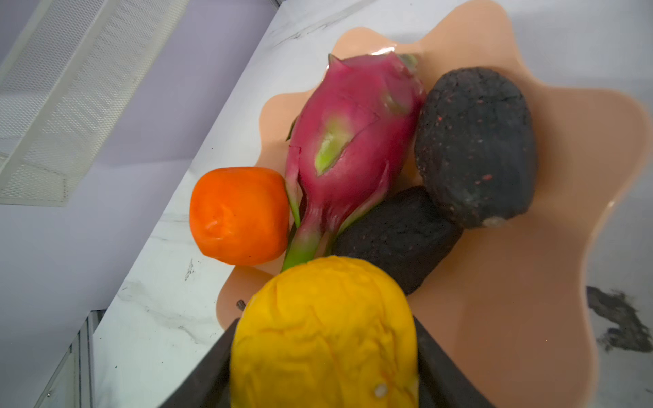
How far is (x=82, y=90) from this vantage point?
257 mm

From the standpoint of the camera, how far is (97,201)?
1.295 ft

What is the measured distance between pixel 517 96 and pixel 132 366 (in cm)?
48.6

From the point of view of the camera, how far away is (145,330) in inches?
13.04

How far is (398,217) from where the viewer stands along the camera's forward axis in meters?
0.135

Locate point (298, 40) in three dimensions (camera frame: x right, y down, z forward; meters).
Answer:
(-0.040, -0.251, 0.386)

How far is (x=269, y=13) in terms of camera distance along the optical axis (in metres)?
0.481

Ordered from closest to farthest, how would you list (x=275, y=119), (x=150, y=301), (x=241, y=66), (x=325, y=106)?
(x=325, y=106), (x=275, y=119), (x=150, y=301), (x=241, y=66)

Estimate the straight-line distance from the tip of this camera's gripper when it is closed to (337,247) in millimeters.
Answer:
61

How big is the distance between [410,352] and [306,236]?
0.100 m

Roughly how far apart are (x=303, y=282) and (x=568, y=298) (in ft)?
0.335

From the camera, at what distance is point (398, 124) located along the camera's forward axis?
0.136 metres

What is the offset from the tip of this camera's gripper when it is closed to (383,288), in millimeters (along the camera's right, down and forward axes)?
(19, -25, -23)

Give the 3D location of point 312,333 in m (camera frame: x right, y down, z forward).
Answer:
(-0.003, 0.034, 0.063)

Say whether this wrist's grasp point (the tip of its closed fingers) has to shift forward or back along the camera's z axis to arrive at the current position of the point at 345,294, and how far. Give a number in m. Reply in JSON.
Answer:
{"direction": "back", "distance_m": 0.027}

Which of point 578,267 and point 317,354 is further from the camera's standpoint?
point 578,267

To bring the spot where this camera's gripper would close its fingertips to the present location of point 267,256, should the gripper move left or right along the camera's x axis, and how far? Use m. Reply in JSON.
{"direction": "left", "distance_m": 0.040}

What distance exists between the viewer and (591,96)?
9.6 centimetres

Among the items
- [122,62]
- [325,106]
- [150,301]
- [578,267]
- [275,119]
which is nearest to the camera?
[578,267]

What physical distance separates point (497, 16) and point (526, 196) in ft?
0.343

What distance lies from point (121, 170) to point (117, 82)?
18.1cm

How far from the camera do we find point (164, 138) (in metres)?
0.427

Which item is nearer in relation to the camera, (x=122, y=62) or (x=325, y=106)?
(x=325, y=106)

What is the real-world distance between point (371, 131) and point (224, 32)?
452mm

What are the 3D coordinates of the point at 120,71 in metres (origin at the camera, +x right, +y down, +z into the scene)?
(-0.245, -0.146, 0.278)

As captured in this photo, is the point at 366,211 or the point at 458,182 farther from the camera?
the point at 366,211

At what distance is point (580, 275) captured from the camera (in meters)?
0.087
